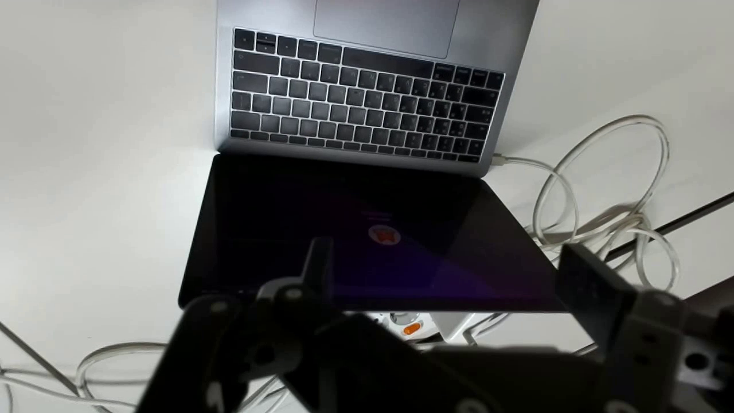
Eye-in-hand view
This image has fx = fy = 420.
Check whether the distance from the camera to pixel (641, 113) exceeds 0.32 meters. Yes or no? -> yes
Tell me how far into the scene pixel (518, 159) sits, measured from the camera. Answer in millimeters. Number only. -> 503
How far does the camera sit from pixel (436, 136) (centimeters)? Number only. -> 46.3
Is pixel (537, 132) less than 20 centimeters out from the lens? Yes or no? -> no
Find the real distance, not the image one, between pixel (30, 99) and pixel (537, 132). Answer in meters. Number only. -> 0.512
